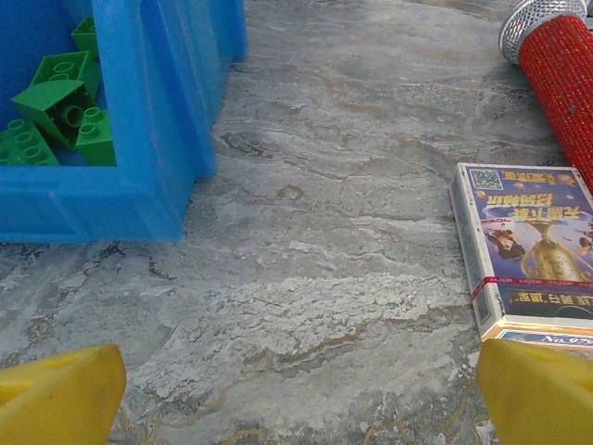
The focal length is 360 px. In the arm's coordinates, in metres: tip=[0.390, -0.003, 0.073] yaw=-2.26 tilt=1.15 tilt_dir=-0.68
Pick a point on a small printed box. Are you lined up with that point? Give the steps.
Small printed box: at (523, 218)
Spot straight below the gripper: (306, 412)
Offset right in the picture ~ 0.102 m
Offset up in the picture ~ 0.074 m
Picture right, in the arm's axes = (cos(yaw), sin(yaw)) = (cos(-2.26), sin(-2.26)) = (-0.636, -0.772)
Picture up, in the arm's axes = (-sin(yaw), cos(yaw)) = (0.772, -0.636)
Move = offset right * picture right + offset up * picture up = 0.102 * (-0.636, -0.772) + 0.074 * (0.772, -0.636) = (-0.008, -0.126) m
Target = tip + move = (0.390, -0.003) + (-0.008, -0.126) = (0.382, -0.129) m
Length of the move = sqrt((-0.008)**2 + (-0.126)**2) = 0.126 m
Lined up (within 0.02 m)? 0.126 >= 0.02, so no
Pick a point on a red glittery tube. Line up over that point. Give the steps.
Red glittery tube: at (557, 50)
Spot straight below the gripper: (306, 412)
Offset right in the picture ~ 0.158 m
Offset up in the picture ~ 0.184 m
Picture right, in the arm's axes = (cos(yaw), sin(yaw)) = (cos(-2.26), sin(-2.26)) = (-0.636, -0.772)
Picture up, in the arm's axes = (-sin(yaw), cos(yaw)) = (0.772, -0.636)
Move = offset right * picture right + offset up * picture up = 0.158 * (-0.636, -0.772) + 0.184 * (0.772, -0.636) = (0.042, -0.239) m
Target = tip + move = (0.390, -0.003) + (0.042, -0.239) = (0.432, -0.242) m
Length of the move = sqrt(0.042**2 + (-0.239)**2) = 0.243 m
Lined up before the move (within 0.02 m)? 0.243 >= 0.02, so no
